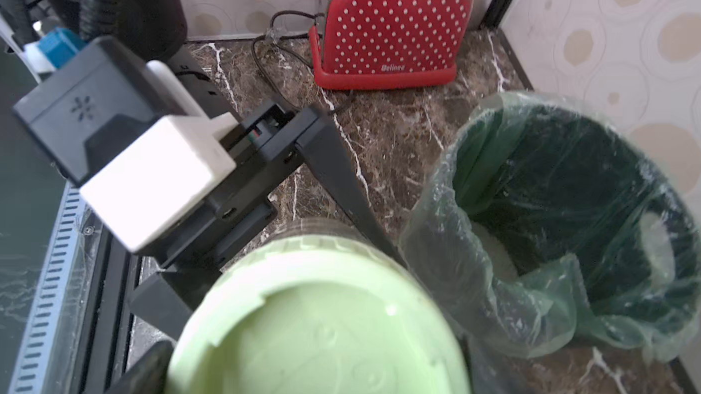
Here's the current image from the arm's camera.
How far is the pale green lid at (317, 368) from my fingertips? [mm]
6 mm
